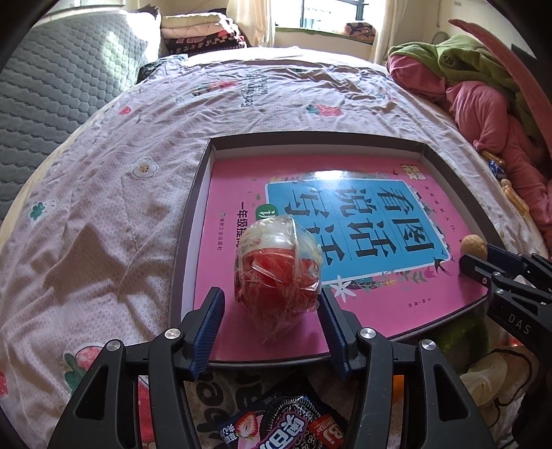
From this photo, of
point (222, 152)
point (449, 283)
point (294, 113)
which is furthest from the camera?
point (294, 113)

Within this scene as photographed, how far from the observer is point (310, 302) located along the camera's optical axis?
0.10 metres

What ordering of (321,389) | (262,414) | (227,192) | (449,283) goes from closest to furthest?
(262,414) < (321,389) < (449,283) < (227,192)

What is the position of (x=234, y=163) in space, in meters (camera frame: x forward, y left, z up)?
(0.227, 0.044, 0.083)

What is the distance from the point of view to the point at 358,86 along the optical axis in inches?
17.56

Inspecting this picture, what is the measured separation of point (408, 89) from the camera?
56.6 centimetres

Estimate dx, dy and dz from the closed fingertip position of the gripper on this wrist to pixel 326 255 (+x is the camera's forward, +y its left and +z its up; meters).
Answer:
(0.026, -0.041, 0.021)

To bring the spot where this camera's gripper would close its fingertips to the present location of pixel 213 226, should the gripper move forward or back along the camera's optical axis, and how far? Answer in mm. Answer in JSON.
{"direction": "forward", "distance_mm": 44}

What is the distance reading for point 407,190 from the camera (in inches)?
8.03

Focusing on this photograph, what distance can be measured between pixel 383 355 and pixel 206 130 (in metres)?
0.33

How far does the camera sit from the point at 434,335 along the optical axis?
0.10 m

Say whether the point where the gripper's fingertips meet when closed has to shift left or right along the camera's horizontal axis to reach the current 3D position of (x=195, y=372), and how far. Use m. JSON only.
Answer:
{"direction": "left", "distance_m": 0.028}

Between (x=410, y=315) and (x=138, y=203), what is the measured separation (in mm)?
265

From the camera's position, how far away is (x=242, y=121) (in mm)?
298

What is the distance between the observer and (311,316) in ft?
0.42

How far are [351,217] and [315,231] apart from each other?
0.123 ft

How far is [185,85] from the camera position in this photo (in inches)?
16.60

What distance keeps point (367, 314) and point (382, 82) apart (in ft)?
2.47

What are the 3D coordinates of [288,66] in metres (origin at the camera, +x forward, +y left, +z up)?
(0.523, -0.052, 0.548)

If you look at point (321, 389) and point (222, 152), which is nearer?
point (321, 389)

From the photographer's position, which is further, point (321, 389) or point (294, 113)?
point (294, 113)

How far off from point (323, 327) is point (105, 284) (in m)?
0.18

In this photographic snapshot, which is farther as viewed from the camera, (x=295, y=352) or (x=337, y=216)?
(x=337, y=216)

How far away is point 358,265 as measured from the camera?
0.492 feet

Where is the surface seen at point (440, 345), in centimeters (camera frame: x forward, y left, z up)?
(9.0, -10.7, -6.9)

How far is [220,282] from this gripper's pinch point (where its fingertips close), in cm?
3.9

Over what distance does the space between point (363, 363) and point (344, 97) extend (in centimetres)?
50.2
